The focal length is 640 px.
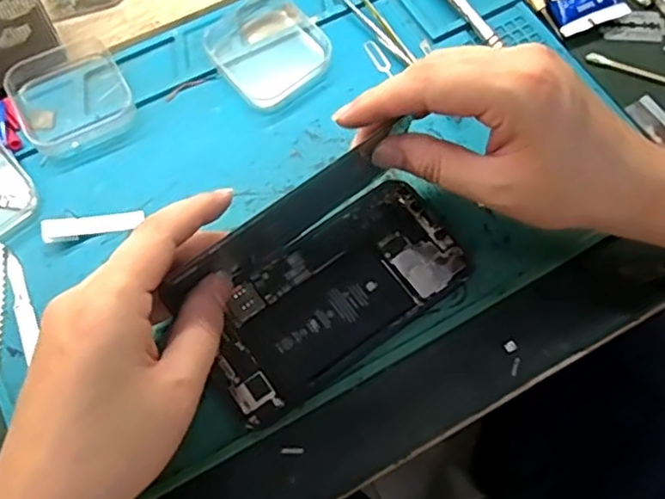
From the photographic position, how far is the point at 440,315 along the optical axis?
13.21 inches

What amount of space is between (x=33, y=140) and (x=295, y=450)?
0.227 metres

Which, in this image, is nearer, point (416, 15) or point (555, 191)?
point (555, 191)

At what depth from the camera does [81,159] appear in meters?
0.368

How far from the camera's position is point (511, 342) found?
0.333 meters

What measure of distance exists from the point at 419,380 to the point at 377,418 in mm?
29

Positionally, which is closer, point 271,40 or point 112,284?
point 112,284

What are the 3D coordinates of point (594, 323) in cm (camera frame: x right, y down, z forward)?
(13.9, 3.9, 34.0)

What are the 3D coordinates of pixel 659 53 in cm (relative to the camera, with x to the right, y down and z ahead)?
(20.4, -12.2, 40.3)

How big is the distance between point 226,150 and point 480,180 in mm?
156

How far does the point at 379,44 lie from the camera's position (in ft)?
1.321

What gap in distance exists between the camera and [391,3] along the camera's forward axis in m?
0.414

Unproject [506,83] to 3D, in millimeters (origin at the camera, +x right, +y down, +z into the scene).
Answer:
(71, -68, 263)

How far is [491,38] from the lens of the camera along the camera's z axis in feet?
1.293

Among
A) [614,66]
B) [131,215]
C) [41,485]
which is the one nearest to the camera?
[41,485]

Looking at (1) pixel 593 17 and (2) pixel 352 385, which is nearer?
(2) pixel 352 385

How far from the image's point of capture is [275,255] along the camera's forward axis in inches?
13.55

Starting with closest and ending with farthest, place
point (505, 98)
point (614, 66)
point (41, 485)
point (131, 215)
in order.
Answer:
point (41, 485) → point (505, 98) → point (131, 215) → point (614, 66)

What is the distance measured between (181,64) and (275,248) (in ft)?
0.448

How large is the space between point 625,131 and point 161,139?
24.7 centimetres

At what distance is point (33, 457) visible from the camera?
236 millimetres

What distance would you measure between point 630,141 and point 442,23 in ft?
0.545

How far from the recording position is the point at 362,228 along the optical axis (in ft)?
1.151
